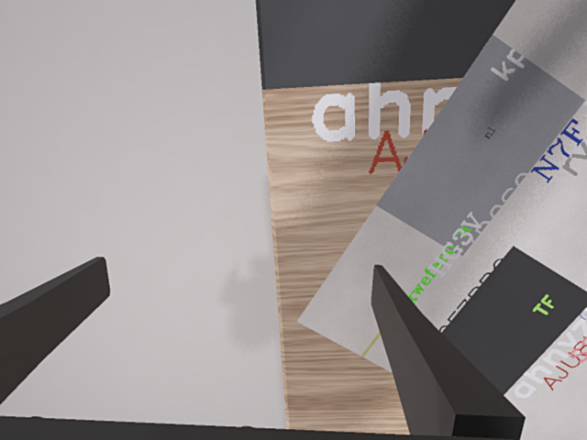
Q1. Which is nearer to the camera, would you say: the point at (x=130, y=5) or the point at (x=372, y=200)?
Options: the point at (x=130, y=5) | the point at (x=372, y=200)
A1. the point at (x=372, y=200)

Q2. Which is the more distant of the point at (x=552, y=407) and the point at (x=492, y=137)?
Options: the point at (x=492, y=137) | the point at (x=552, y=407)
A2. the point at (x=552, y=407)

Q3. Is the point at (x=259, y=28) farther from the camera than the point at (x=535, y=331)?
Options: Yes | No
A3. No

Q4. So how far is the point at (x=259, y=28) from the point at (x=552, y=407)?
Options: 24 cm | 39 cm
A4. 24 cm

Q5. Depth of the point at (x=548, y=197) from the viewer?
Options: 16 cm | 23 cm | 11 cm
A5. 16 cm

